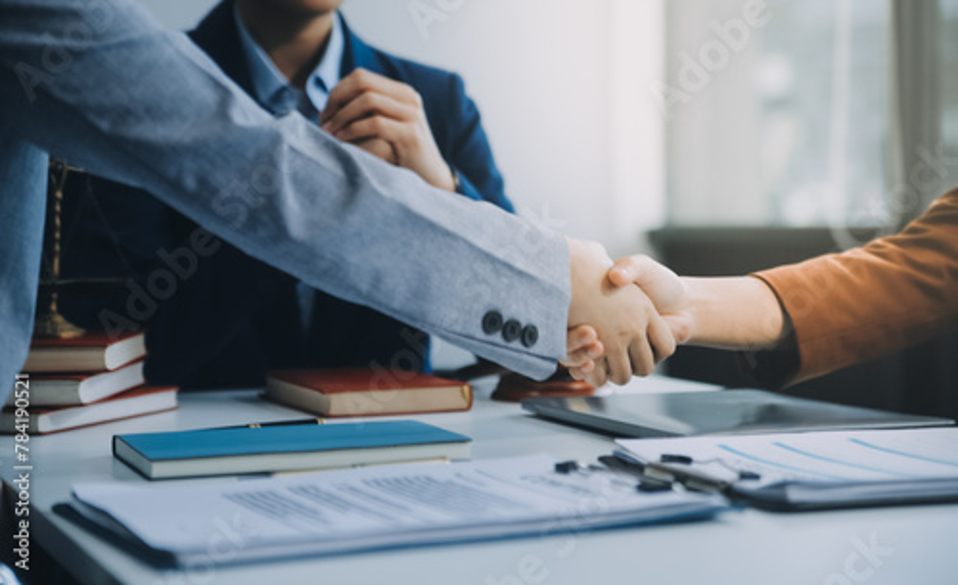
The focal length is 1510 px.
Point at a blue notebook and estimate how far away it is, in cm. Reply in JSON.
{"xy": [286, 447], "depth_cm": 82.7}
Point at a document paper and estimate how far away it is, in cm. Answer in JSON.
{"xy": [376, 509], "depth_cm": 73.0}
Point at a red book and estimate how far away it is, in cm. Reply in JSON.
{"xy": [366, 392], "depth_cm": 104.2}
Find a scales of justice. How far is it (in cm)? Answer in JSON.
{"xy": [54, 257], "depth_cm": 112.0}
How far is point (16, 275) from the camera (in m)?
0.82
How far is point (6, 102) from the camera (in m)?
0.80
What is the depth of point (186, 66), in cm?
82.7
